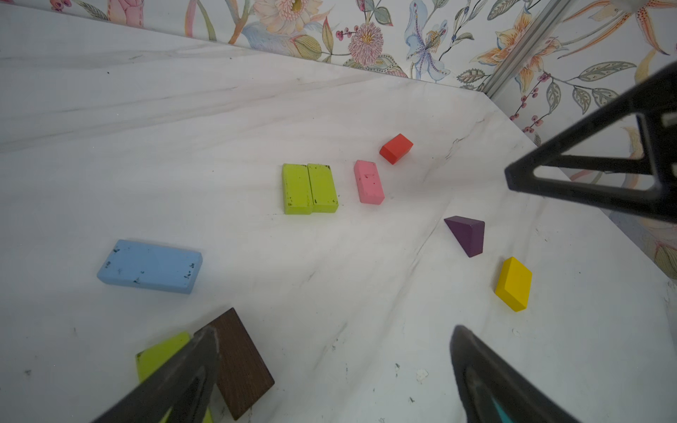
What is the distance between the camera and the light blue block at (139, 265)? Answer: 181 mm.
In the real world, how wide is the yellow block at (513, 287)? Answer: 39 mm.
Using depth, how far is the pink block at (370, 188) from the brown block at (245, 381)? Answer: 224 mm.
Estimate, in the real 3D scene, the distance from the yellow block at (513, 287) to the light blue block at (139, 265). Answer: 382 mm.
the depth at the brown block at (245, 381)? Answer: 161 mm.
